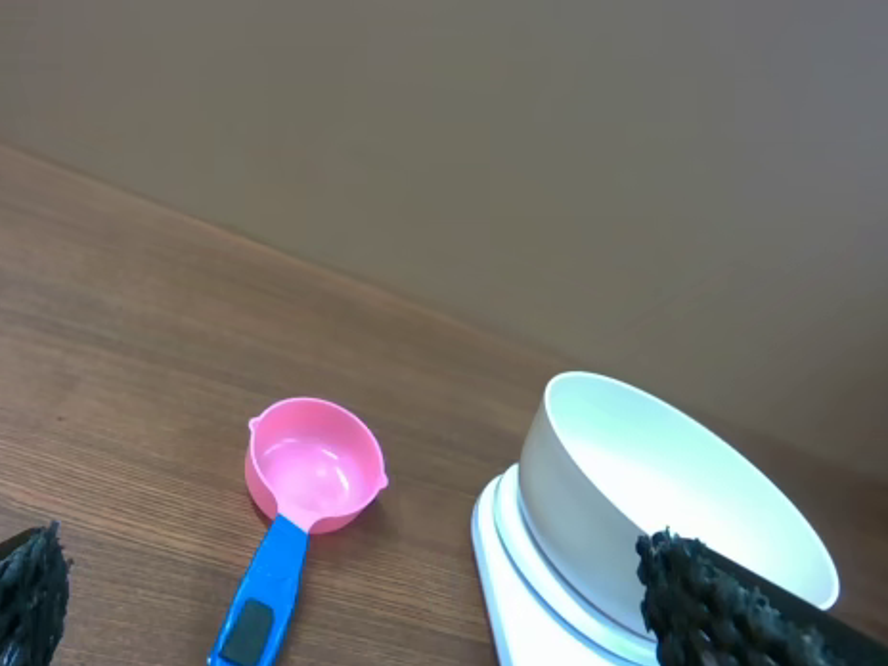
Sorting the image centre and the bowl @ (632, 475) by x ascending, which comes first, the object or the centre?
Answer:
The centre
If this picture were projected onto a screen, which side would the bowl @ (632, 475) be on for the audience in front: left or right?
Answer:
Right
